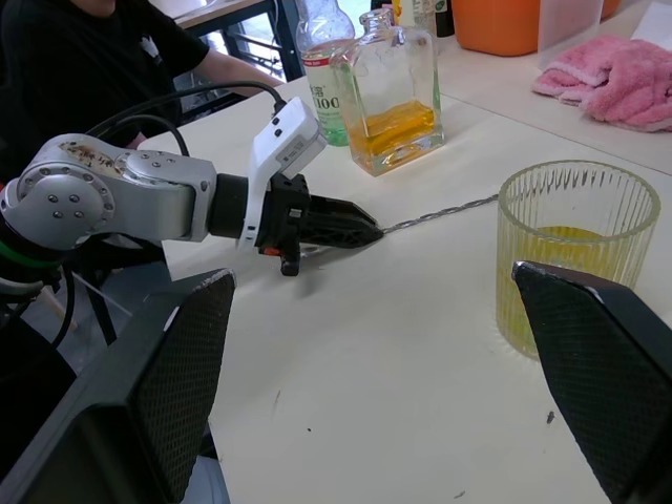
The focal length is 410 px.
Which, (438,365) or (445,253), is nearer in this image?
(438,365)

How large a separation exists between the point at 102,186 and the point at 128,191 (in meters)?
0.015

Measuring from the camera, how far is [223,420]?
251 mm

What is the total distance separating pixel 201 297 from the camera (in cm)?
7.8

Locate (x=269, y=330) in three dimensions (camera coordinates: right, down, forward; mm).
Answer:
(-48, 59, 296)

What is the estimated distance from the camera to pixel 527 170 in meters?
0.217

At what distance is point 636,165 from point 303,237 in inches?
11.23

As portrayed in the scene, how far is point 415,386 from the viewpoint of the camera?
0.240m

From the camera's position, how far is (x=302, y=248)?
35.7 centimetres

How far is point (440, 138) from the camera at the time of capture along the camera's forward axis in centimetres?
43.3

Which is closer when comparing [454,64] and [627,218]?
[627,218]

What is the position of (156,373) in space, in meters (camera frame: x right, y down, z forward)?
(-0.027, 0.019, 0.061)

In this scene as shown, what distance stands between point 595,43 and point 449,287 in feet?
1.177

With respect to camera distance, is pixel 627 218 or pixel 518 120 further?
pixel 518 120

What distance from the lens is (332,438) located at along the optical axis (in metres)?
0.227

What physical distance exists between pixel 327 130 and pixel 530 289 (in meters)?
0.423

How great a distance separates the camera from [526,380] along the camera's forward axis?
229 mm

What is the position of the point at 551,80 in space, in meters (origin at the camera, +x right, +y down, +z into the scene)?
(0.243, -0.188, 0.460)

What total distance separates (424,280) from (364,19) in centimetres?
24.1

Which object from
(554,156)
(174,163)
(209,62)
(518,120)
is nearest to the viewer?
(174,163)

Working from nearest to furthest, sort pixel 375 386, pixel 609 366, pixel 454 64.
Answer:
pixel 609 366 < pixel 375 386 < pixel 454 64

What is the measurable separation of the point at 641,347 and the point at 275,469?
20.7 cm

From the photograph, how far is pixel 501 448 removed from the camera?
0.670 feet
